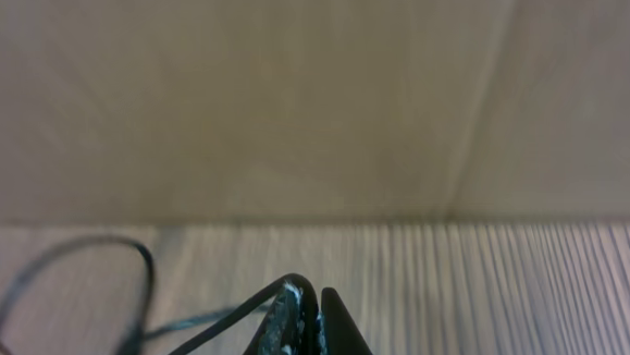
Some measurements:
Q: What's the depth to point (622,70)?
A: Roughly 0.139 metres.
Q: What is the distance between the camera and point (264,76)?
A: I'd estimate 0.150 metres.
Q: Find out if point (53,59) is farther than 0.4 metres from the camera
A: Nope.
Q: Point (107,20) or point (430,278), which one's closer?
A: Point (107,20) is in front.
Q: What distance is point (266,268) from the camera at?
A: Around 0.253 metres.
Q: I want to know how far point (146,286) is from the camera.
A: Estimated at 0.263 metres.
